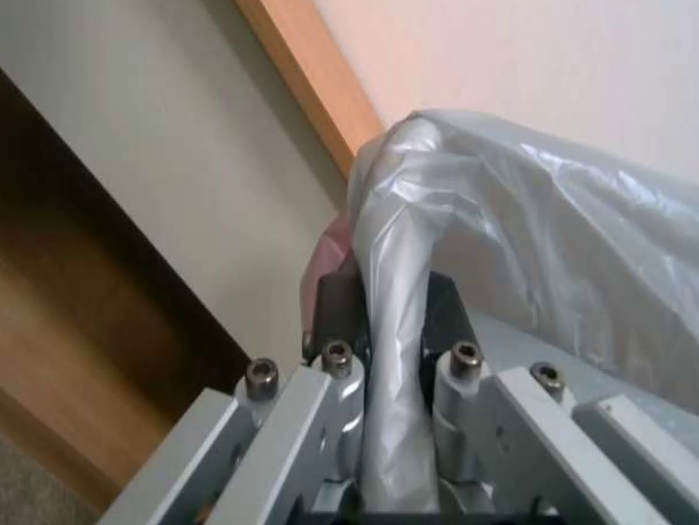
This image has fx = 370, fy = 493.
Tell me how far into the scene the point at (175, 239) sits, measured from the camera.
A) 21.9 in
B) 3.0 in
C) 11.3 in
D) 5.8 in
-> C
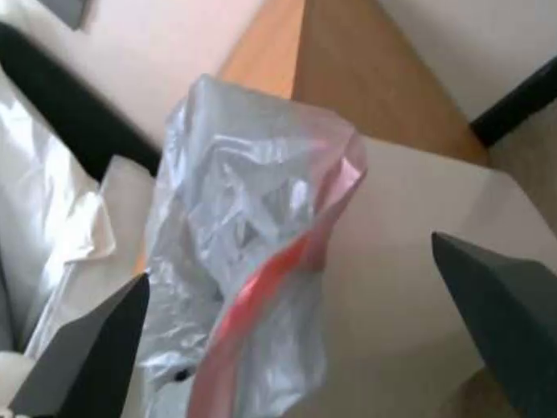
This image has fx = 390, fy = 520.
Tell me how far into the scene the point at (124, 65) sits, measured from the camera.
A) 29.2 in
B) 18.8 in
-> A
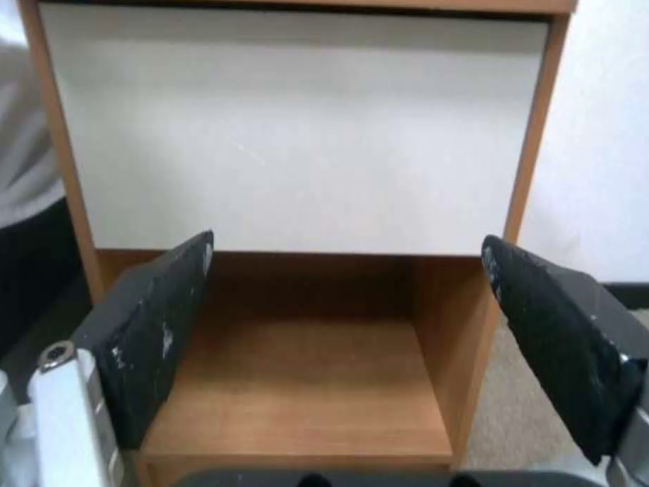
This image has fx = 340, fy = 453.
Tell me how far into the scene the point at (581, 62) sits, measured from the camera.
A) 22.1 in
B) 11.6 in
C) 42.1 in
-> A
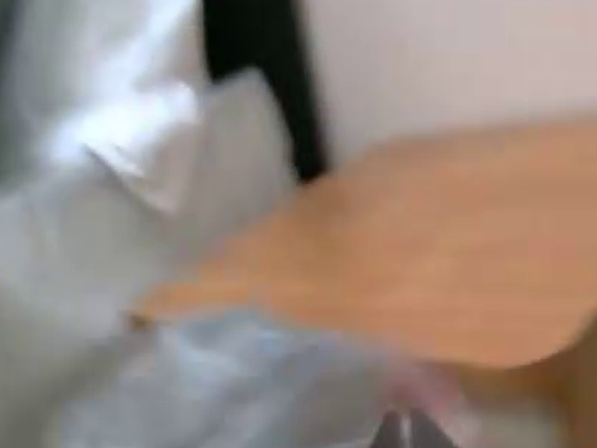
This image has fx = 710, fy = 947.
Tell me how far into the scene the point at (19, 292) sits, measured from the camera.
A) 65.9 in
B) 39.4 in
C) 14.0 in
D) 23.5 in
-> D
